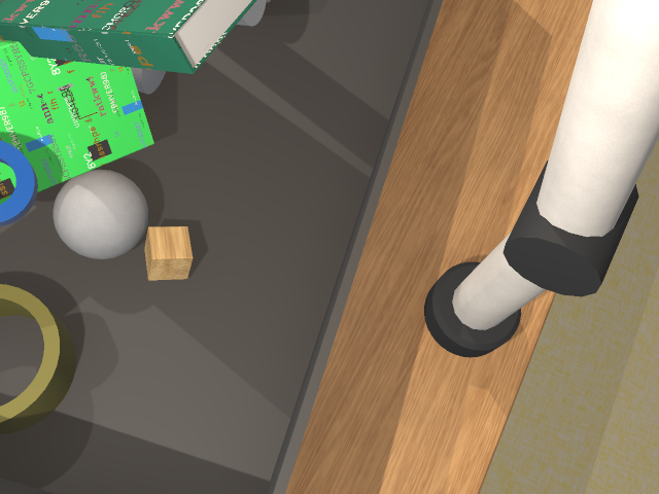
* **the spot at pixel (619,489) z distance from camera (inches):** 56.4
* **measured depth of the cube near (168,252) (inches):** 20.1
* **measured depth of the ball near (100,214) (inches):** 19.2
* **the spot at pixel (118,198) camera depth (inches):** 19.5
* **the spot at pixel (154,251) depth from viewpoint (inches):** 20.0
* **far object the spot at pixel (162,26) vs the spot at pixel (221,192):** spot at pixel (221,192)
